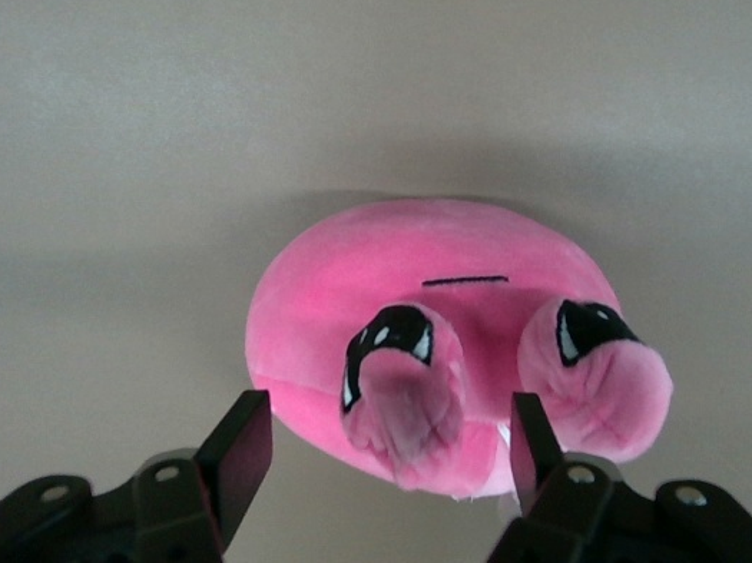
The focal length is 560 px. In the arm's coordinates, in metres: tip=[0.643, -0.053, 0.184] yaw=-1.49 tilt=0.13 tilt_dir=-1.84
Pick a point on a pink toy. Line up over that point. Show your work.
Pink toy: pixel (401, 318)
Going straight down, the gripper lands at: (387, 416)
Offset right in the picture ≈ 0.007 m
Offset up in the picture ≈ 0.026 m
Picture right, in the arm's axes = (cos(yaw), sin(yaw)) = (cos(-1.49), sin(-1.49)) = (0.081, -0.997)
Picture up, in the arm's axes = (-sin(yaw), cos(yaw)) = (0.997, 0.081)
Move = offset right × picture right + offset up × picture up = 0.007 × (0.081, -0.997) + 0.026 × (0.997, 0.081) = (0.026, -0.005) m
New position = tip + move = (0.643, -0.053) + (0.026, -0.005) = (0.669, -0.058) m
Distance to move = √(0.026² + (-0.005)²) = 0.026 m
Lined up to begin with (within 0.02 m)? 0.026 ≥ 0.02, so no
